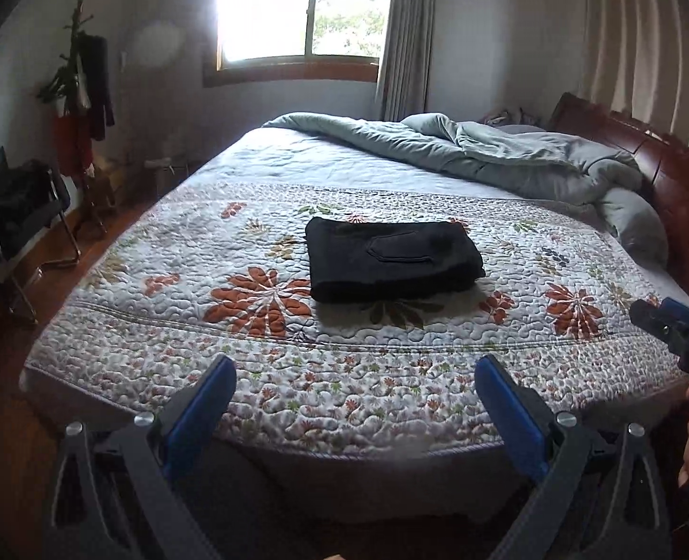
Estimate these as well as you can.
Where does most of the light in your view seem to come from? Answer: The bright window at the back
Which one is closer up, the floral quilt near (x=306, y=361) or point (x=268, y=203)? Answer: The floral quilt near (x=306, y=361).
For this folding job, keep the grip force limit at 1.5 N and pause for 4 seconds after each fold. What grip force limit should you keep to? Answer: I should keep to a grip force limit of 1.5 N.
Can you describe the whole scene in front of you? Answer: I'm facing a large bed in a bedroom, with a folded black garment lying on a patterned quilt. A rumpled greyish-green duvet is pushed towards the headboard, and there is a window with a curtain behind the bed. A chair and a stand with things hanging on it are on the left, and my gripper jaws are in the foreground.
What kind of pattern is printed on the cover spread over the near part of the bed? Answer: Flowers and leaves
